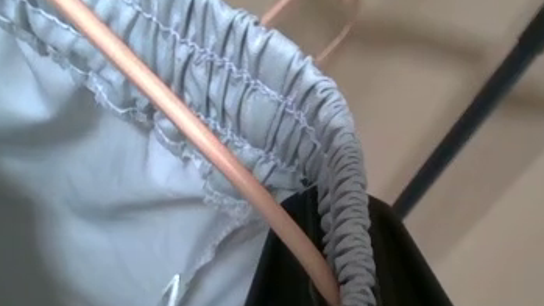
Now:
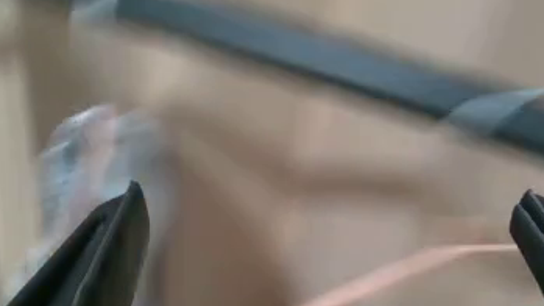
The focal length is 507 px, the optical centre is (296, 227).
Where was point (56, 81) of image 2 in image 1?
out of view
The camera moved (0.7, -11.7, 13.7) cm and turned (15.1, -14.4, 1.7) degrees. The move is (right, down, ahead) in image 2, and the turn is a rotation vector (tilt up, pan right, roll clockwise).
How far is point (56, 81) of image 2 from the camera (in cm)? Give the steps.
In image 1: out of view, so can't triangulate
Estimated depth ≈ 44.7 cm
